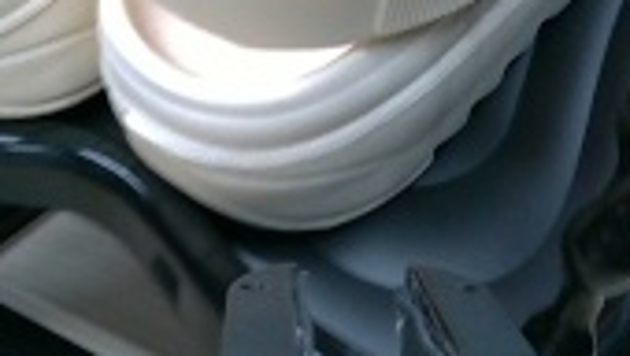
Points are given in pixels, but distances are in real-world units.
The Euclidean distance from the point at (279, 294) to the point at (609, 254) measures 75mm.
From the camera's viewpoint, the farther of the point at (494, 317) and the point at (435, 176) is the point at (435, 176).
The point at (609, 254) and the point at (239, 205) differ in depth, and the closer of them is the point at (609, 254).
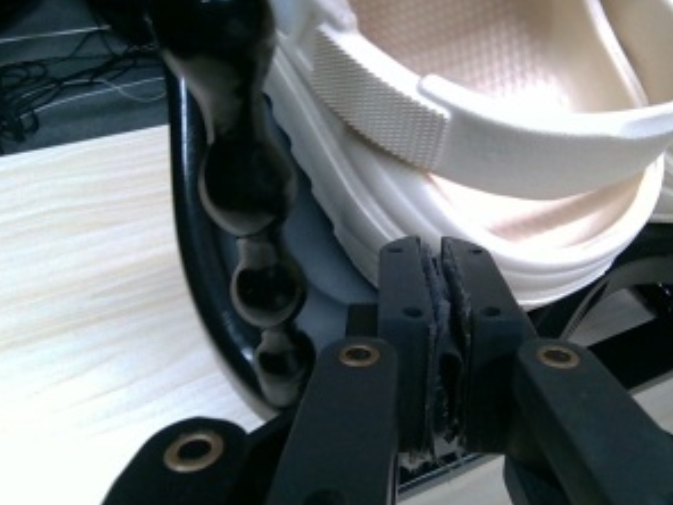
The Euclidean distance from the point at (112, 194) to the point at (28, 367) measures 141mm.
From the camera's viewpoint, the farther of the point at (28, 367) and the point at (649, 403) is the point at (28, 367).
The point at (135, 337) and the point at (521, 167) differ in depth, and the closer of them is the point at (521, 167).
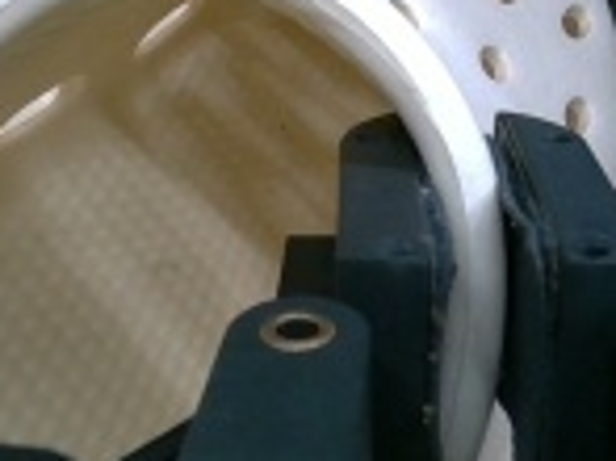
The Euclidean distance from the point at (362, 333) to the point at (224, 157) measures 106mm.
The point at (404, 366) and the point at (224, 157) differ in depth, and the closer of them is the point at (404, 366).
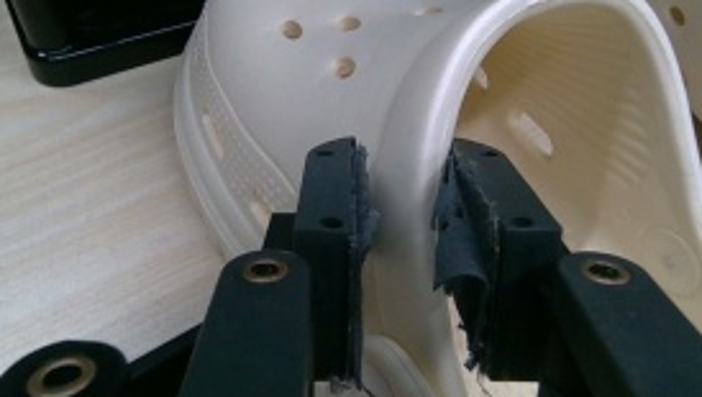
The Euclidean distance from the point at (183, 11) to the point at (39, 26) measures 53mm.
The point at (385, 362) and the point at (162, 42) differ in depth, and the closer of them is the point at (385, 362).
